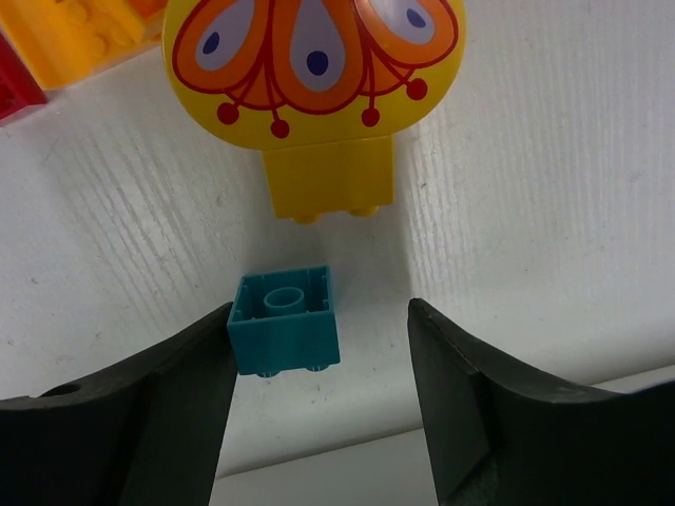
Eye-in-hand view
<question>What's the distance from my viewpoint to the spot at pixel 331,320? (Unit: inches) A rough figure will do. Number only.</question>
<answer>5</answer>
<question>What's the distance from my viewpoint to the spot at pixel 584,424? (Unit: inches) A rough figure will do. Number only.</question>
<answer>2</answer>
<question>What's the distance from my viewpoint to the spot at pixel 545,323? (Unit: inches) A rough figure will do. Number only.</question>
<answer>6</answer>
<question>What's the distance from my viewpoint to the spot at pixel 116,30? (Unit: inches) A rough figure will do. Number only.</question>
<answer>4</answer>
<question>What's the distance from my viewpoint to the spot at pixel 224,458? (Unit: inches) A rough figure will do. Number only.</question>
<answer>7</answer>
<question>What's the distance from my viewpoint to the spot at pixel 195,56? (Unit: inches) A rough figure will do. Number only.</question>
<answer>3</answer>
